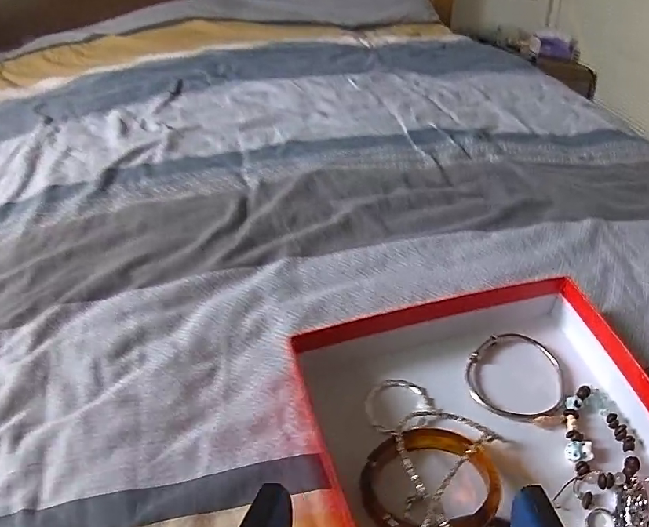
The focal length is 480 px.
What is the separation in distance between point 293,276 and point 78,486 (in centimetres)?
22.6

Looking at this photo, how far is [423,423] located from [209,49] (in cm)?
113.7

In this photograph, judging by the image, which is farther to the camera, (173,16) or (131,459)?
(173,16)

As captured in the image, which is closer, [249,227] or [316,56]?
[249,227]

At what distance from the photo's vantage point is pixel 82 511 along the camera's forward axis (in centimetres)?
22.8

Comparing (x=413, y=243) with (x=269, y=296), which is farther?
(x=413, y=243)

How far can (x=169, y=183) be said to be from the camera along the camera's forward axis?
1.778 feet

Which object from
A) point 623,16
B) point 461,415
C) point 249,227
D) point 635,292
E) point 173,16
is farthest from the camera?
point 623,16

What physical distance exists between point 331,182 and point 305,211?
63 millimetres

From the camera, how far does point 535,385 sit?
29.3cm

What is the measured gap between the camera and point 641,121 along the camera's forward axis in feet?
4.597

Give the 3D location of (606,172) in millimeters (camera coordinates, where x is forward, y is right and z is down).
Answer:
(576, 374, -143)

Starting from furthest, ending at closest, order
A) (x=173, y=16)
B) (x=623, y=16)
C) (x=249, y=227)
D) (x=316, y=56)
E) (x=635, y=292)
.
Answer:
1. (x=623, y=16)
2. (x=173, y=16)
3. (x=316, y=56)
4. (x=249, y=227)
5. (x=635, y=292)

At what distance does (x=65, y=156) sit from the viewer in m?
0.644

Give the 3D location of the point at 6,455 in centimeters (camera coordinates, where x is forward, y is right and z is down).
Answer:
(25.7, -22.2, 11.1)

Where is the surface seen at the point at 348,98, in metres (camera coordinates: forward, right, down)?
(0.768, 0.032, -0.274)

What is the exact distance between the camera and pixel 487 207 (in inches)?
18.27

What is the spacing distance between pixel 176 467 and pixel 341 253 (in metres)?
0.223

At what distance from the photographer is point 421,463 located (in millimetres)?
253

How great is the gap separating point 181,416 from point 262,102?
23.58 inches

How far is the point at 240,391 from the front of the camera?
300 mm

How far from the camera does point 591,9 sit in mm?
1542

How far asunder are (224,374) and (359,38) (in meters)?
1.158
